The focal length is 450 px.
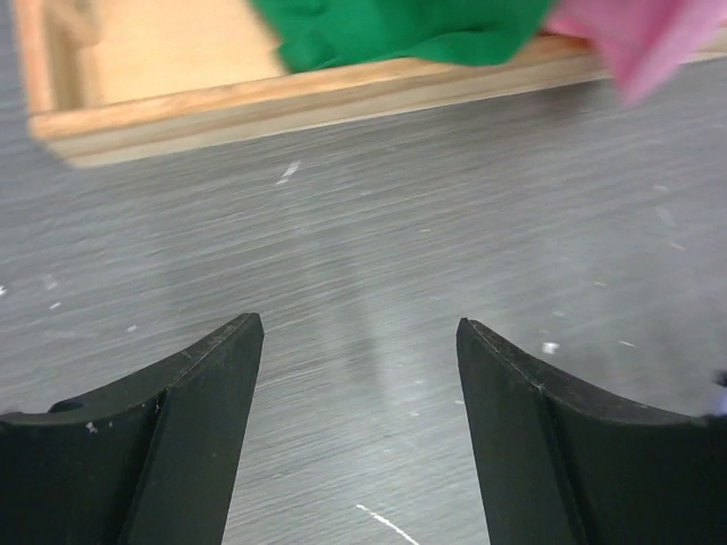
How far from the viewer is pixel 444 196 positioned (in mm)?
350

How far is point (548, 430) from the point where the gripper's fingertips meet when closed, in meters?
0.08

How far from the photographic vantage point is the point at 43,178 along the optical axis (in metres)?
0.32

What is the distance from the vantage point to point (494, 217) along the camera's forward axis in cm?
35.1

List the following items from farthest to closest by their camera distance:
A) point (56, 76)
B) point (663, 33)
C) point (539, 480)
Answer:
1. point (56, 76)
2. point (663, 33)
3. point (539, 480)

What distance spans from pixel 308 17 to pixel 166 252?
0.686 ft

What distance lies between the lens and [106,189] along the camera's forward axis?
0.32 m

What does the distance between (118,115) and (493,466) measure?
295 millimetres

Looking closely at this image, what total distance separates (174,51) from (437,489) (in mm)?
382

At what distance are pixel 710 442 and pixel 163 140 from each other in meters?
0.34

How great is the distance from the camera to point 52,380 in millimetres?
299

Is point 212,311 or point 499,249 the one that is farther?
point 499,249

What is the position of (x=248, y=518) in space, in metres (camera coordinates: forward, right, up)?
(0.298, -0.078, -0.165)

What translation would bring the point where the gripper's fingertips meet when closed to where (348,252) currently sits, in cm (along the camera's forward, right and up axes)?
(18.5, -0.9, 3.3)

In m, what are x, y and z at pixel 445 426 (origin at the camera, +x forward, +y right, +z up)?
(0.321, 0.059, -0.110)

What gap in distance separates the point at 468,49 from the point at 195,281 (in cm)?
25.2

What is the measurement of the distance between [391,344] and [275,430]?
10.1 centimetres

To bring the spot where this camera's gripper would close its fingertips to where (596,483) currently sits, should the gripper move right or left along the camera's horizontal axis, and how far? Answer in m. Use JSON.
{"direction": "right", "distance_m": 0.035}

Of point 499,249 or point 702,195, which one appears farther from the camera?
point 702,195

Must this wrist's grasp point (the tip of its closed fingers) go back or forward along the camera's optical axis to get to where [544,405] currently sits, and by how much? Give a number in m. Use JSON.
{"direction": "back", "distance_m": 0.071}

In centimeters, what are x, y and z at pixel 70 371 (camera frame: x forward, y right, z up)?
(30.1, -20.0, -6.7)

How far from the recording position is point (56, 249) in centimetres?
31.4

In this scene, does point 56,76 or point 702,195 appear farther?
point 702,195

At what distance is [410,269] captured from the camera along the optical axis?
337 millimetres

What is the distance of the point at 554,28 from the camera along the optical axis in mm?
309

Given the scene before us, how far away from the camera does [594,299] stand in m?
0.35

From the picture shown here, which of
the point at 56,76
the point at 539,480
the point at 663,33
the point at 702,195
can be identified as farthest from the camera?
the point at 702,195
